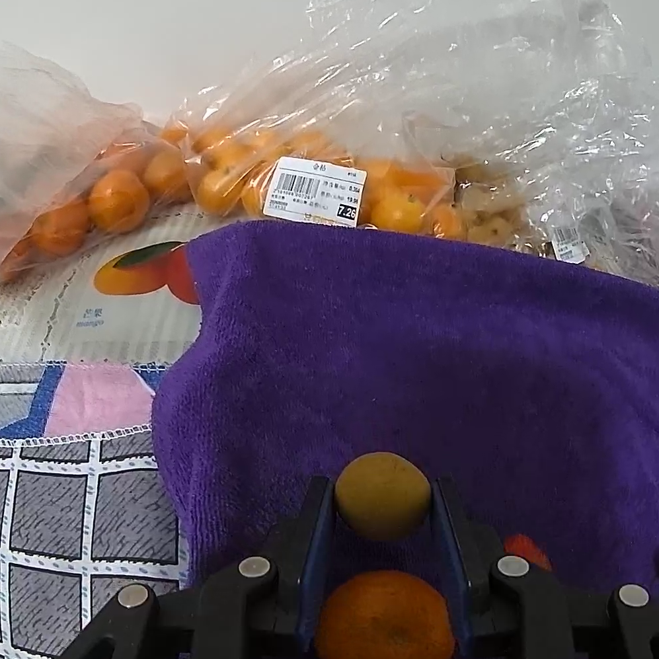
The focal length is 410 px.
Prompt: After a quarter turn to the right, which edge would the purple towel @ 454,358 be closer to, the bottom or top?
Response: Bottom.

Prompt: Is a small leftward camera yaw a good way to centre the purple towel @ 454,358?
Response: No.

